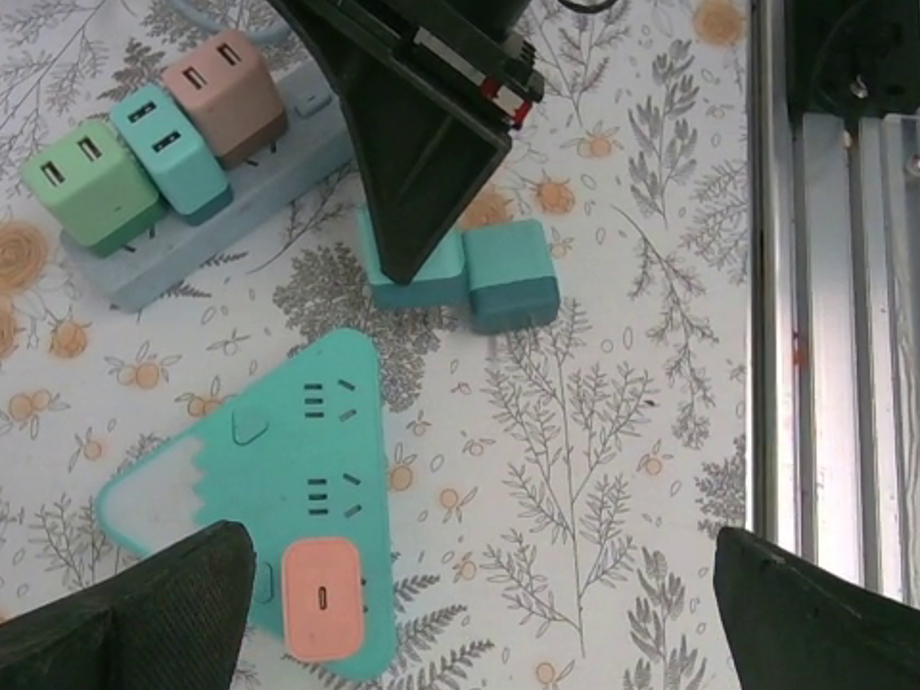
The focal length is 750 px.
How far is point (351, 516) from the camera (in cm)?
31.4
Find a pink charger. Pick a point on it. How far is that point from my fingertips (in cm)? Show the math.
Where the fingertips would meet: at (480, 541), depth ≈ 14.9 cm
Pink charger: at (219, 81), depth ≈ 31.4 cm
Ahead = object depth - fingertip depth = 31.4 - 14.9 = 16.5 cm
Right of the fingertips ≈ -10.8 cm
Down from the fingertips ≈ -17.2 cm
Straight-line distance = √(ahead² + right² + down²) = √(16.5² + (-10.8)² + (-17.2)²) = 26.2 cm
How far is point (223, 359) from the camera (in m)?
0.364
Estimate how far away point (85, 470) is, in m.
0.351
